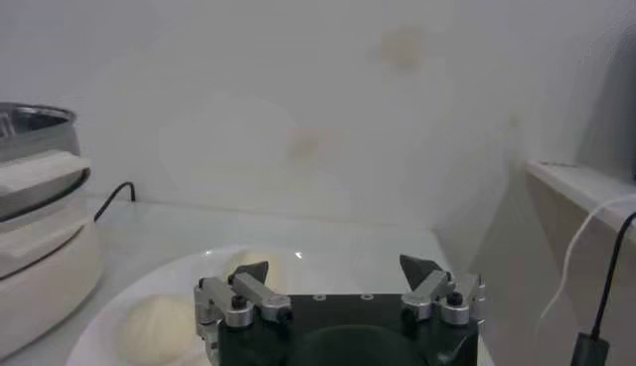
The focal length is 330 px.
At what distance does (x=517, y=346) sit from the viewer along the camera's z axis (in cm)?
72.3

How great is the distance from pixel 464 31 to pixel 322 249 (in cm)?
42.1

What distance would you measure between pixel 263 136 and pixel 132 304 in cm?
33.8

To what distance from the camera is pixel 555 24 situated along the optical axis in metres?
0.501

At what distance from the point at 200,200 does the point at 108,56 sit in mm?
302

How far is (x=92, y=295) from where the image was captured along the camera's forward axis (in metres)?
0.425

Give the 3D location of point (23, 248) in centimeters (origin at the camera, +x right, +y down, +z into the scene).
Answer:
(-26.8, 5.3, 29.2)

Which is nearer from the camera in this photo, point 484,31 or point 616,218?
point 616,218

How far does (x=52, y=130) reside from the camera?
0.329m

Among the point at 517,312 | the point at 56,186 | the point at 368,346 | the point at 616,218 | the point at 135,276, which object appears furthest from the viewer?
the point at 517,312

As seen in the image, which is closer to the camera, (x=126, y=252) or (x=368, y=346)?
(x=368, y=346)

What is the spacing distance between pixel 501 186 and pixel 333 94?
351 mm

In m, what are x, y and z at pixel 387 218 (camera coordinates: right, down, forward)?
(0.130, 0.057, 0.642)

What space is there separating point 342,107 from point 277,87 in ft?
0.386

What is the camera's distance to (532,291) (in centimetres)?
67.5

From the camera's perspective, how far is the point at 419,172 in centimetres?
60.4

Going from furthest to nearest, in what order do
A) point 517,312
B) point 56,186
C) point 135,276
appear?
point 517,312 > point 135,276 > point 56,186

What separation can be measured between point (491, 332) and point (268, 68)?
2.373 feet

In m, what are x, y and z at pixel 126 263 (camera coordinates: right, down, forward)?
(-0.293, 0.111, 0.490)

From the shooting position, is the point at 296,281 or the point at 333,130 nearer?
the point at 296,281

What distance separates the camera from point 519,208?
2.016ft

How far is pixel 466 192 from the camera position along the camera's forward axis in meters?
0.611

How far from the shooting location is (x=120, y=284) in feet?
1.465
